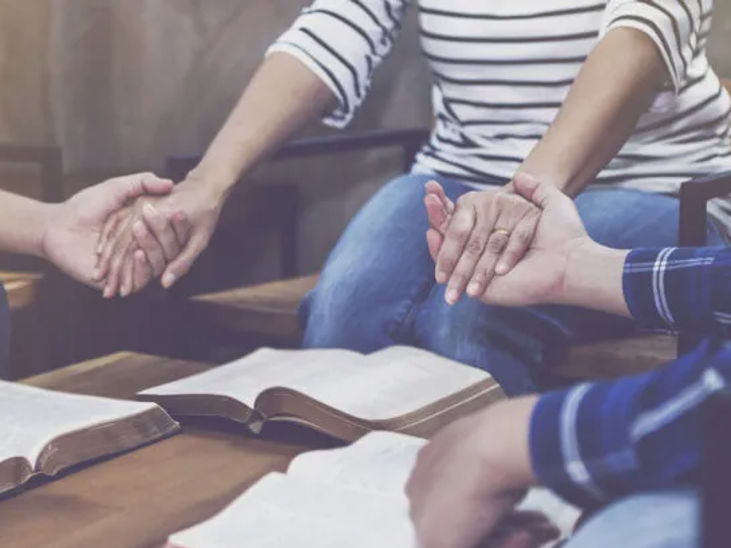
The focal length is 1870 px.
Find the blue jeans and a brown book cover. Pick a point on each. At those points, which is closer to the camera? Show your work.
Blue jeans: at (461, 331), depth ≈ 173.1 cm
Brown book cover: at (334, 391), depth ≈ 145.5 cm
Comparison: 145.5 < 173.1
Closer: brown book cover
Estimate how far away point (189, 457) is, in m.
1.42
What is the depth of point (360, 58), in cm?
195.6
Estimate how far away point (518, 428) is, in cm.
109.0
